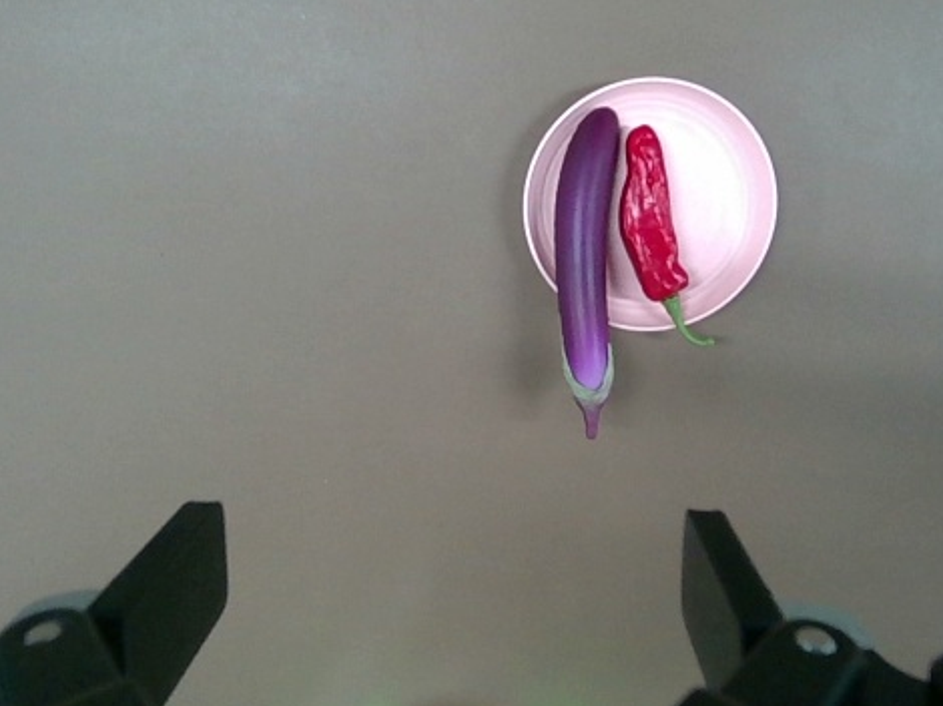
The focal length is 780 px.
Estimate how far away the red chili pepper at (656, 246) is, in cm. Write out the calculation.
Real size ≈ 15.6 cm
Opposite edges: (627, 137), (679, 329)
Size in the image = √((679 - 627)² + (329 - 137)²) = 199 px
Depth = focal length · real size / size in the image = 780 · 15.6 / 199 = 61.1 cm
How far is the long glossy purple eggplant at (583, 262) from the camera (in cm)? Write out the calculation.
Real size ≈ 22.2 cm
Opposite edges: (580, 407), (588, 113)
Size in the image = √((588 - 580)² + (407 - 113)²) = 294 px
Depth = focal length · real size / size in the image = 780 · 22.2 / 294 = 58.9 cm
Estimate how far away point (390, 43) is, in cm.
61.2
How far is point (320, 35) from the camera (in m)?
0.61
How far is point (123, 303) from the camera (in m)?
0.64
